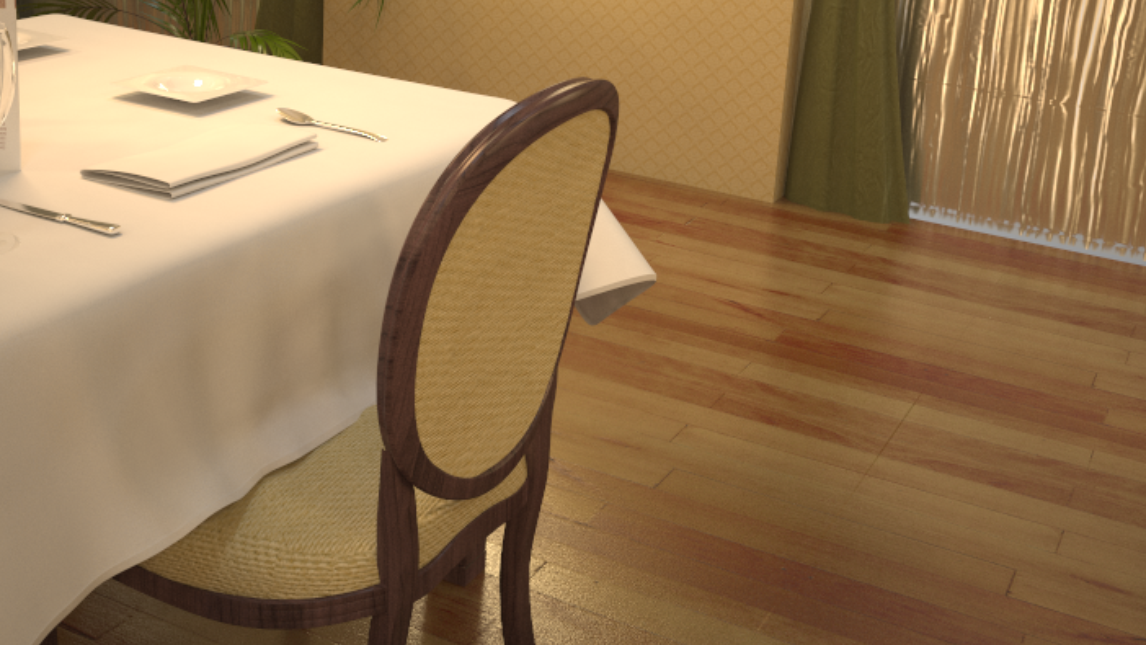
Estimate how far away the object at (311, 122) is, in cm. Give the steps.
Edges: (278, 113), (386, 140)
Actual size ≈ 15.3 cm
Size in pixels = √((386 − 278)² + (140 − 113)²) = 111 px
Focal length ≈ 1450 px
Distance = focal length × actual size / size in pixels = 1450 × 15.3 / 111 = 199.9 cm
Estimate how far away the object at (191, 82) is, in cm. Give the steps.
Edges: (121, 91), (262, 82)
Actual size ≈ 20.5 cm
Size in pixels = √((262 − 121)² + (91 − 82)²) = 141 px
Distance = focal length × actual size / size in pixels = 1450 × 20.5 / 141 = 210.8 cm
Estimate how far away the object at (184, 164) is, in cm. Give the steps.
Edges: (81, 170), (315, 136)
Actual size ≈ 29.5 cm
Size in pixels = √((315 − 81)² + (170 − 136)²) = 236 px
Distance = focal length × actual size / size in pixels = 1450 × 29.5 / 236 = 181.2 cm
